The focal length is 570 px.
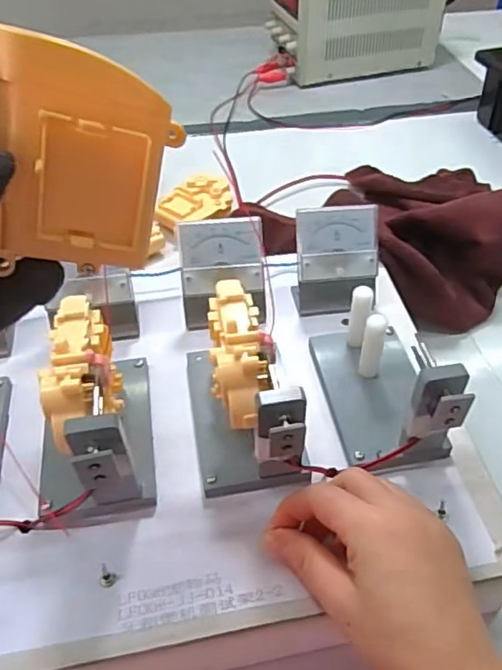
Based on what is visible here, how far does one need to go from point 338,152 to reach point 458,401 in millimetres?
559

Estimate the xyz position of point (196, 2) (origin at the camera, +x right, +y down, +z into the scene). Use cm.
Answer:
(-19.4, -121.1, 220.0)

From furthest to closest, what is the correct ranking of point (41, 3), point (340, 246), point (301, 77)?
1. point (41, 3)
2. point (301, 77)
3. point (340, 246)

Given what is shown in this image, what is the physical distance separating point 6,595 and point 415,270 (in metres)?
0.405

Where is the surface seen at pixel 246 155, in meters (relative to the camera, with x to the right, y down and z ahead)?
(-0.005, -0.239, 0.785)

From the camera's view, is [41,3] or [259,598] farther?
[41,3]

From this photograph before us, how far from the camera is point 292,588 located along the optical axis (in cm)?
30.7

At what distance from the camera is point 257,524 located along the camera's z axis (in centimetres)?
33.5

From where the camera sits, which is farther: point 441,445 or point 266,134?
point 266,134

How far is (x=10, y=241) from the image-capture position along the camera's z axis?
0.202 metres

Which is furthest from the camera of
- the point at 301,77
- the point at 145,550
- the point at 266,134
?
the point at 301,77

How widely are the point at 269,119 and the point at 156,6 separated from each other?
63.50 inches

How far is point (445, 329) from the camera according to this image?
538 mm

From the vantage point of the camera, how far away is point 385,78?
0.983 metres

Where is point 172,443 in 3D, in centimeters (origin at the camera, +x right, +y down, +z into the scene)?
(-5.2, 7.3, 37.8)

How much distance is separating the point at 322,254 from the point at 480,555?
0.804 feet

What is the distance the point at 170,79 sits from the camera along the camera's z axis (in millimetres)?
955

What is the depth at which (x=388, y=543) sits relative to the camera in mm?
269

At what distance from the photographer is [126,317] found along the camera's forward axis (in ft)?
1.427

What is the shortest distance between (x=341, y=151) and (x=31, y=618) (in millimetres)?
676

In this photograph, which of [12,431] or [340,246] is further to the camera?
[340,246]

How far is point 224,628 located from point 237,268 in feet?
0.836

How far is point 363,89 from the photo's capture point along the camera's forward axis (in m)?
0.956
